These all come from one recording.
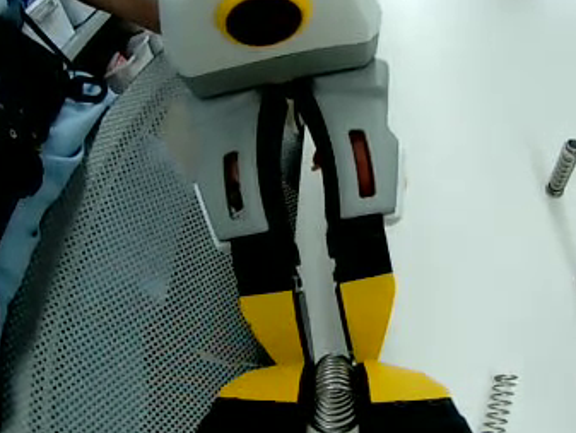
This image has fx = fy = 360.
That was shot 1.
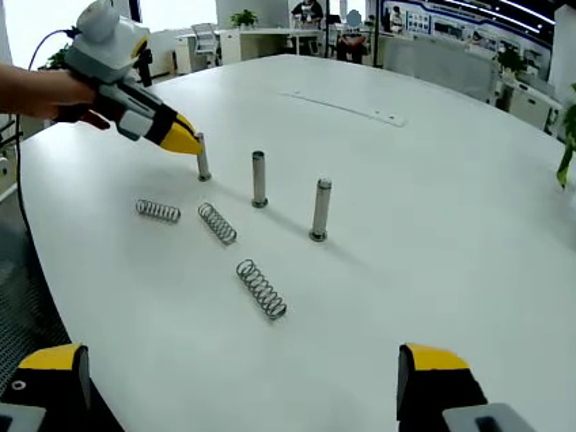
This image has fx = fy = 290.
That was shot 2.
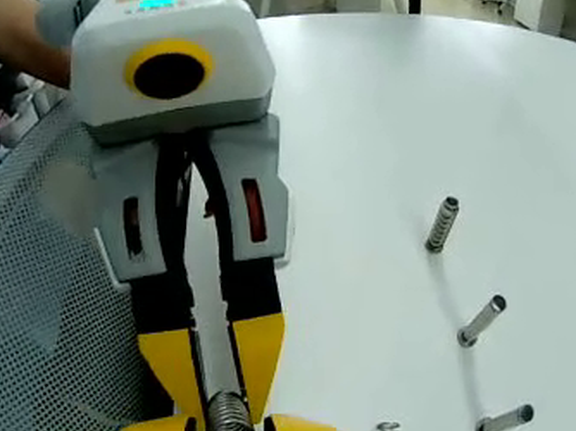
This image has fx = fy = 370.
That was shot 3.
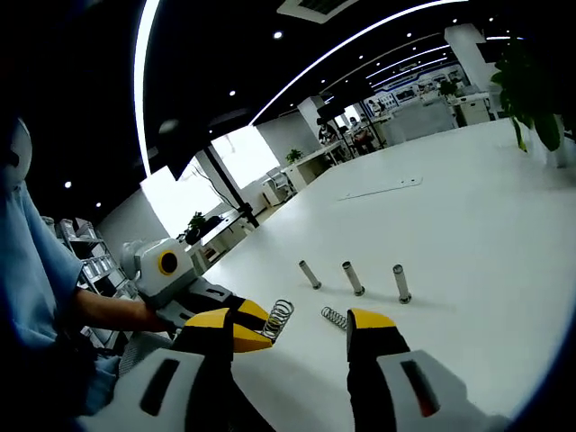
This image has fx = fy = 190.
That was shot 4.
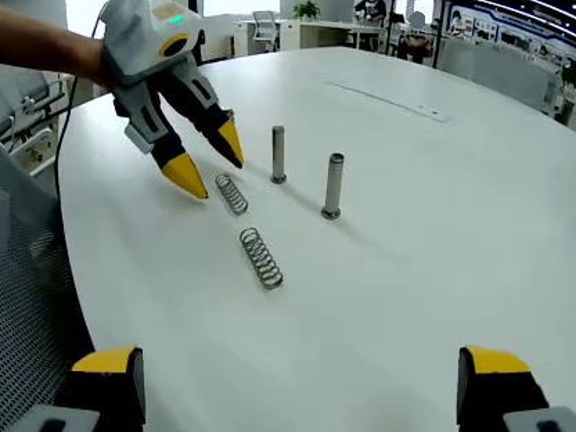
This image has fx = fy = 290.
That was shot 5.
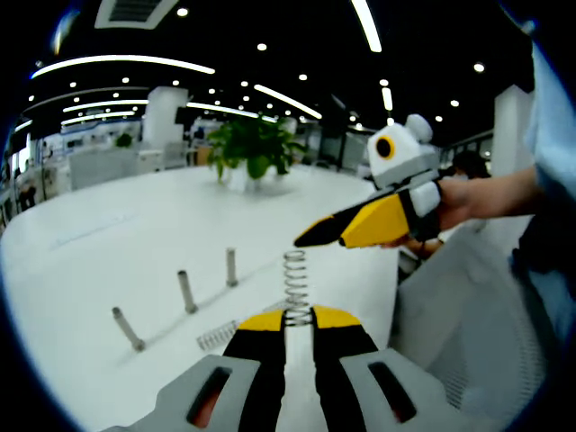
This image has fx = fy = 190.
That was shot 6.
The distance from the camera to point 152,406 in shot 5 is 12.9 centimetres.
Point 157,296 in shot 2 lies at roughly 20.1 centimetres from the camera.
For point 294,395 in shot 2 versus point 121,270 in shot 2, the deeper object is point 121,270 in shot 2.
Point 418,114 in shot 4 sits 71.4 centimetres from the camera.
